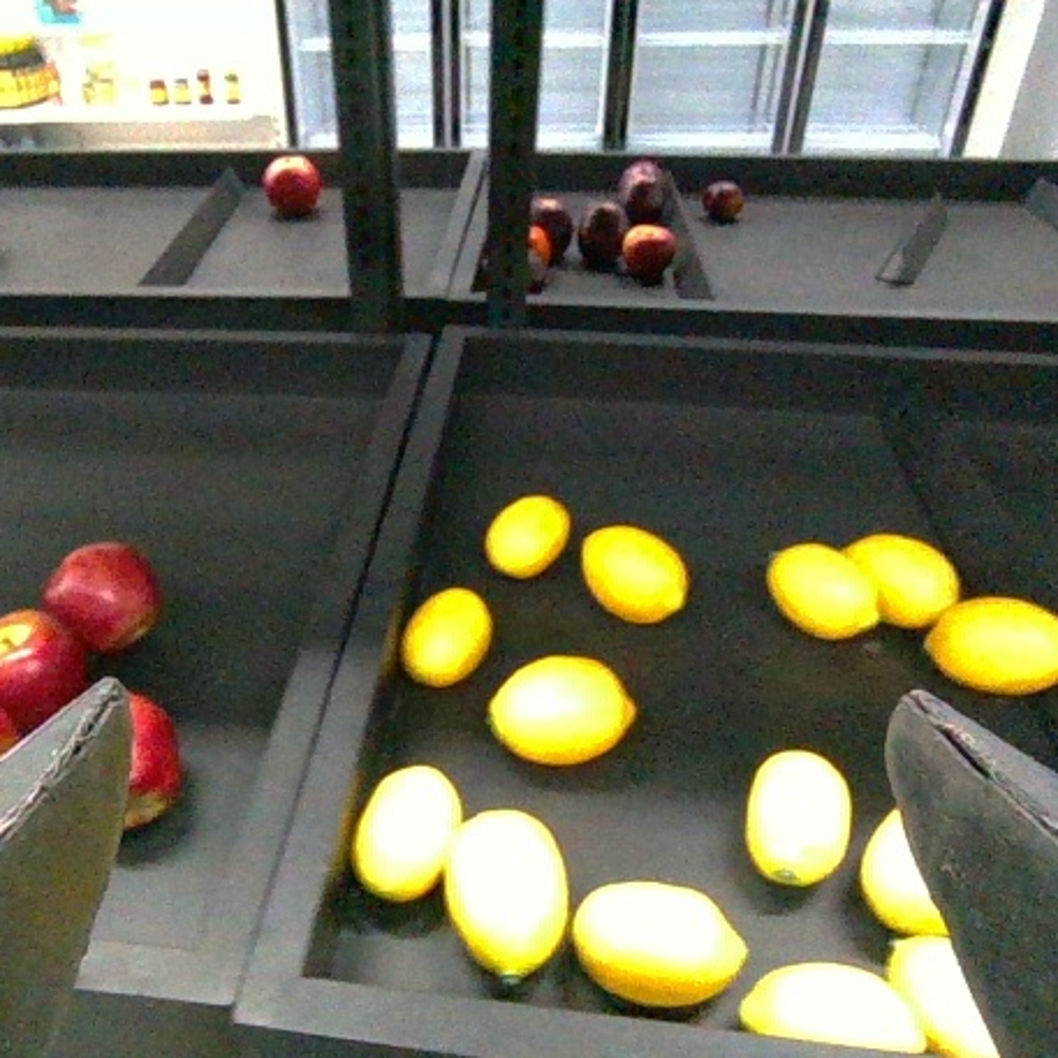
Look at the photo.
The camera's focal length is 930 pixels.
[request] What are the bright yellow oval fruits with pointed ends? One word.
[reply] Lemons
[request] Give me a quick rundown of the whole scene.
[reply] It looks like a store produce display with black bins, lemons in the near right one and red apples in the near left one. More red and dark purple produce sits in the bins behind, with glass-door coolers and a bright shelf in the background. Two gripper fingers reach in from the lower left and right edges.
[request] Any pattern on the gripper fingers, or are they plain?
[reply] Mostly plain dark gray
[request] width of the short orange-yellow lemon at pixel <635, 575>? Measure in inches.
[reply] 3.2 in
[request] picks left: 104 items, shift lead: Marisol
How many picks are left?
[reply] There are 104 items left to pick.
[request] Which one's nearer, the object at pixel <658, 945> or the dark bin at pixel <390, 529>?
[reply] the object at pixel <658, 945>
